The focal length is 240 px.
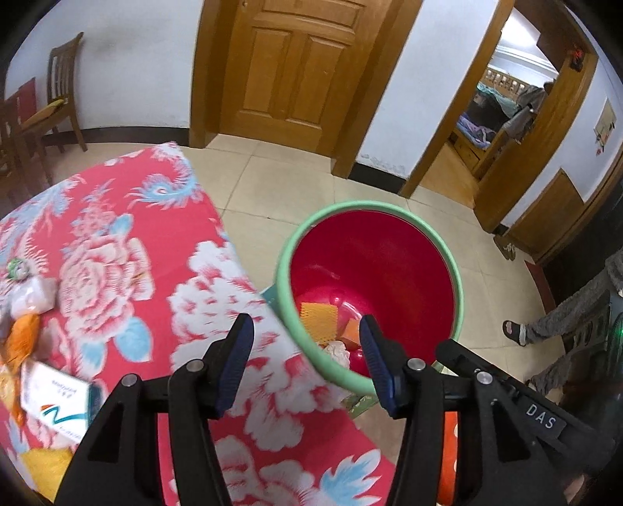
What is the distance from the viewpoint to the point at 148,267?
177mm

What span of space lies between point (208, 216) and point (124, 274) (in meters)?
0.104

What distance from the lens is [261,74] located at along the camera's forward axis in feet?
3.435

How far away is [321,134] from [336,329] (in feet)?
4.170

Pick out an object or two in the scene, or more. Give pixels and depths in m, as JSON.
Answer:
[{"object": "red bin", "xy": [373, 210], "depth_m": 0.319}, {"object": "floral tablecloth", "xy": [129, 249], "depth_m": 0.181}]

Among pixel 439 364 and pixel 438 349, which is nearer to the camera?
pixel 438 349

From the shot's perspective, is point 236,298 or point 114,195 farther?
point 114,195

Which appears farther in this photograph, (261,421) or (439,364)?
(439,364)

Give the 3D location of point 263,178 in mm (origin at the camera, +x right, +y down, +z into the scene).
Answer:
(-238, -413, 1174)

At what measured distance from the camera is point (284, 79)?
1077 mm

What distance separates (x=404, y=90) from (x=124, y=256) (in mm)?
1269

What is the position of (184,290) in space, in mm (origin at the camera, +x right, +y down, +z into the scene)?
(-103, 26, 177)

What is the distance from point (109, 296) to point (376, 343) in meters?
0.206

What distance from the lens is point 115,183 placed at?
0.223 metres

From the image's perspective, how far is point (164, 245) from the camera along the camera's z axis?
7.67 inches

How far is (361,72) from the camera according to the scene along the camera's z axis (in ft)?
3.306

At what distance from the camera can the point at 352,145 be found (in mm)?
1190

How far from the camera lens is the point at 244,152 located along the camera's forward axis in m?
1.279
